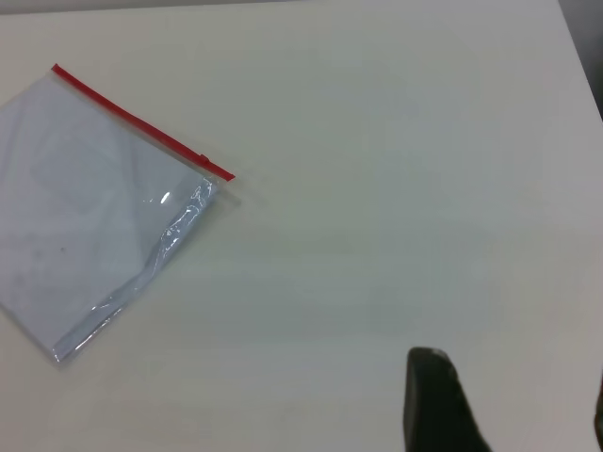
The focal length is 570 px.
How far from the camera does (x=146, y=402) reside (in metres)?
0.487

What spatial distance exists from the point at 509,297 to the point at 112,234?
38.2 centimetres

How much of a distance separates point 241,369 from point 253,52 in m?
0.396

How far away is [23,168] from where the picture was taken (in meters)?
0.632

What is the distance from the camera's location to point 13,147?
64.9cm

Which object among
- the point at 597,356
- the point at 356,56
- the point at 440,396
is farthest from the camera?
the point at 356,56

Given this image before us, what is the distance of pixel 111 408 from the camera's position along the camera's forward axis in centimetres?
48.7

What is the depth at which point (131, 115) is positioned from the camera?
2.155ft

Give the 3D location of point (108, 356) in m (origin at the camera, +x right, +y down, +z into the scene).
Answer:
(-0.166, 0.112, 0.512)

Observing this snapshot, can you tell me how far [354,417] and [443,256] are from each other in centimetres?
17.0

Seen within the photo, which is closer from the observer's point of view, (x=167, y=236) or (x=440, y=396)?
(x=440, y=396)

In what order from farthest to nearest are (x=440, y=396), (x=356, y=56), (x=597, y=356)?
(x=356, y=56) → (x=597, y=356) → (x=440, y=396)

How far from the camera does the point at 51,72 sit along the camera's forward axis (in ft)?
2.325

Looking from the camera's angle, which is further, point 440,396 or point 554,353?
point 554,353

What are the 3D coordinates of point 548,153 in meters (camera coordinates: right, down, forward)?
(0.256, -0.079, 0.586)

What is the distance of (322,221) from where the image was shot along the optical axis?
0.567 m

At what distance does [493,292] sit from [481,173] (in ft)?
0.432

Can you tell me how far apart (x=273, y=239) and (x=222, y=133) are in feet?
0.497

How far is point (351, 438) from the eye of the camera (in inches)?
18.02

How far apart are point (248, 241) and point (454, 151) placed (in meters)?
0.234

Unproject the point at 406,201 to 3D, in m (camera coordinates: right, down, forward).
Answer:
(0.110, -0.030, 0.570)

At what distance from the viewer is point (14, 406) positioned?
1.626 feet
